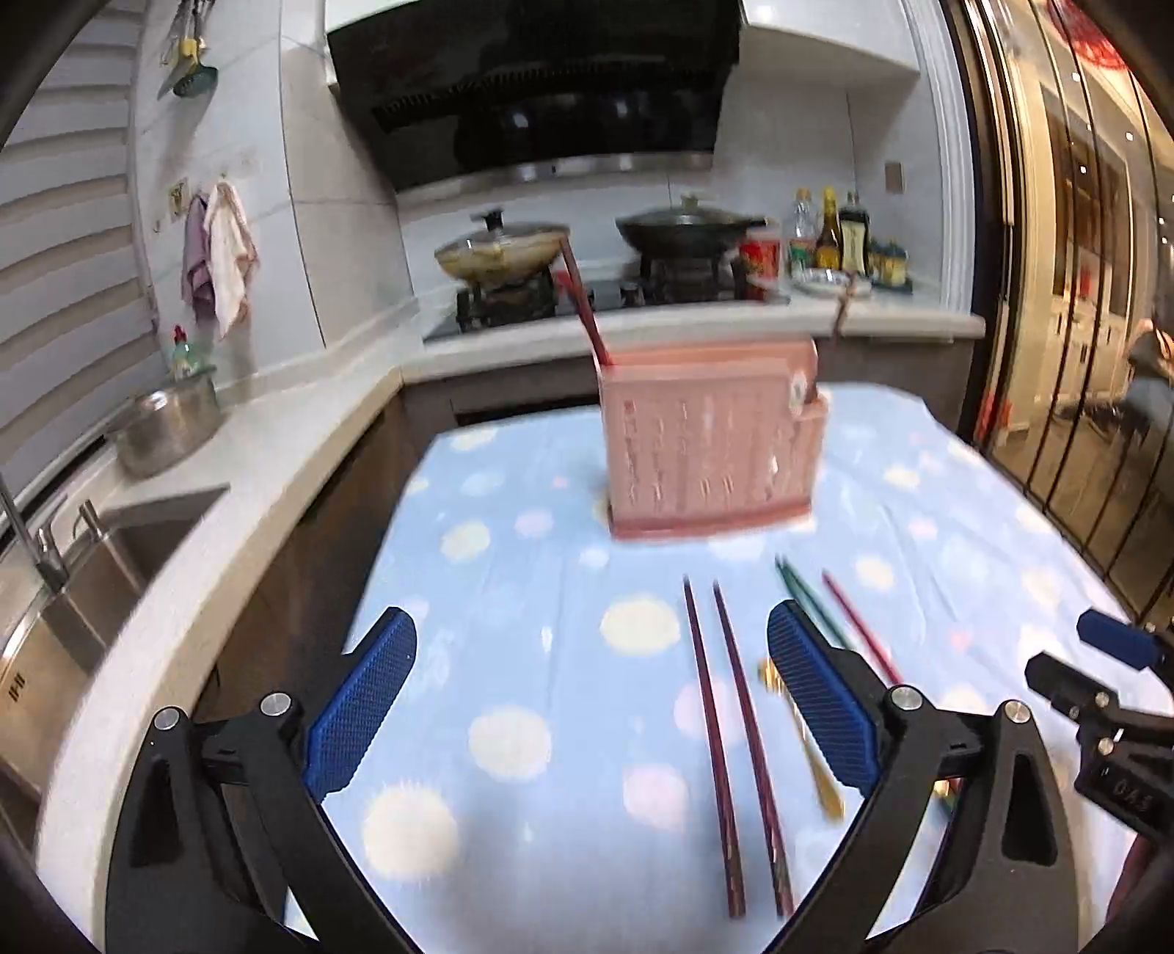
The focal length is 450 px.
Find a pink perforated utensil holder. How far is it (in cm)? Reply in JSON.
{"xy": [715, 432], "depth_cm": 31.9}
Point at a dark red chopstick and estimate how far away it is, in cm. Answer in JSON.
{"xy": [723, 809], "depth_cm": 18.2}
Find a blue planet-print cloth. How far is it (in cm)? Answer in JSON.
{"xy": [527, 803], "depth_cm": 19.7}
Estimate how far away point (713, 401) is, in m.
0.305
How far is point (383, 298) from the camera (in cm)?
99.5
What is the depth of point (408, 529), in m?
0.417
